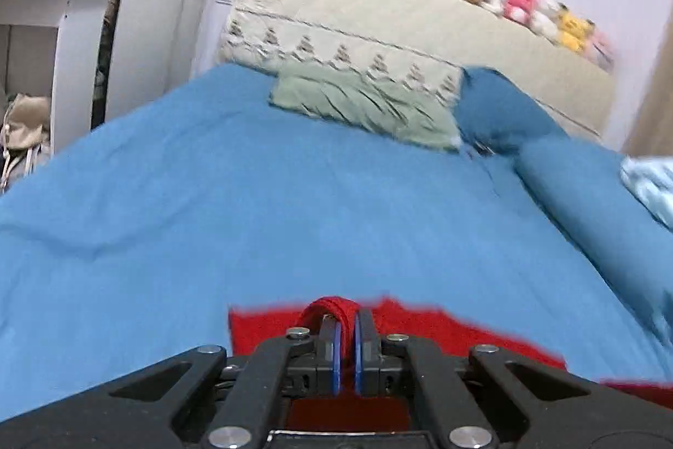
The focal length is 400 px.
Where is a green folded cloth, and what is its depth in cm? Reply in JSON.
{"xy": [366, 105], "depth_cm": 123.8}
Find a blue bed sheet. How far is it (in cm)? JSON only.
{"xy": [191, 204], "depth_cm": 59.0}
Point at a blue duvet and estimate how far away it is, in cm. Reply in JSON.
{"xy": [645, 231], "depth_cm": 71.7}
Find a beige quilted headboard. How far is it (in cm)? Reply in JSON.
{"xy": [410, 12], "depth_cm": 144.1}
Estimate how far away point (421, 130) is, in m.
1.255
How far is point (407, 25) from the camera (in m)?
1.458
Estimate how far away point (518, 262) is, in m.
0.752
